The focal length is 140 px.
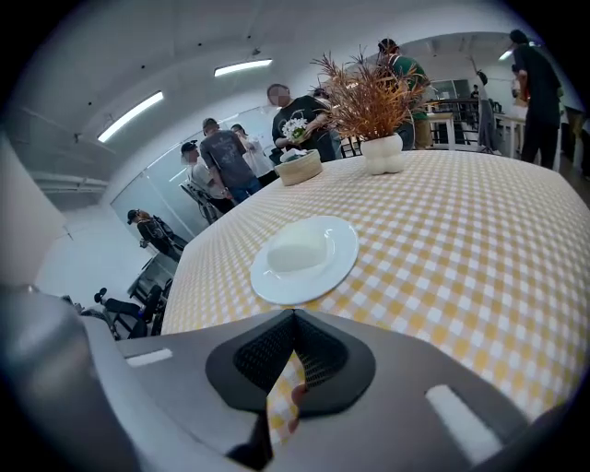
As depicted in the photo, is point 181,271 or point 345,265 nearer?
point 345,265

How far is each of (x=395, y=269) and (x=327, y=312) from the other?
0.075 meters

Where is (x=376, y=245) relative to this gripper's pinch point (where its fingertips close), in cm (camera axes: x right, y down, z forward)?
(9.8, -4.4, 3.8)

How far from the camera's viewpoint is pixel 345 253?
0.155 metres

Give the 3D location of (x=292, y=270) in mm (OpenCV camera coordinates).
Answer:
(-4, 42, 175)

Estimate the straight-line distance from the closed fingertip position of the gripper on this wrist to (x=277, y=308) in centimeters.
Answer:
4.4

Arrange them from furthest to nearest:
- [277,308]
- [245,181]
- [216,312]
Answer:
[245,181], [216,312], [277,308]

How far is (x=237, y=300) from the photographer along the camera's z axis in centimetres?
17.4

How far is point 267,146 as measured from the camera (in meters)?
3.104

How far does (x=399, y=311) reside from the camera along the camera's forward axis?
8.6 centimetres

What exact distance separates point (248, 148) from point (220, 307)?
1.939 m

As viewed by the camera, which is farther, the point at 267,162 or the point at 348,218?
the point at 267,162

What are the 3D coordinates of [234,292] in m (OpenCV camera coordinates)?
(-0.090, 0.081, 0.188)

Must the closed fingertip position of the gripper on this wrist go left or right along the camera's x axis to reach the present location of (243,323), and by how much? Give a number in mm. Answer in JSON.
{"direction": "left", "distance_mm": 27}

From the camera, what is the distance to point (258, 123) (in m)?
2.847

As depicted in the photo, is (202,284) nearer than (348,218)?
No

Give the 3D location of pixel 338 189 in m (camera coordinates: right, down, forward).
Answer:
(0.100, -0.113, 0.306)

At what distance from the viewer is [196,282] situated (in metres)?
0.265

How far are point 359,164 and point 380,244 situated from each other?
359 mm

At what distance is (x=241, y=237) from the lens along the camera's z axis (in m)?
0.343

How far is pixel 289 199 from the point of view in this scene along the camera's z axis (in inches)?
15.98

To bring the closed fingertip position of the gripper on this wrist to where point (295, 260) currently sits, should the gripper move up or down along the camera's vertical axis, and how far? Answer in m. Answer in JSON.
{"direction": "up", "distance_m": 0.025}

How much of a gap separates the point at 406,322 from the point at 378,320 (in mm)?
21

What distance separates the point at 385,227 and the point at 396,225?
14mm

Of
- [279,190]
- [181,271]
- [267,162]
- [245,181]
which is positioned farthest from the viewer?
[267,162]

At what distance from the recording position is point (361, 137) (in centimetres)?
23.5

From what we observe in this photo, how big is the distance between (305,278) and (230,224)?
43.4cm
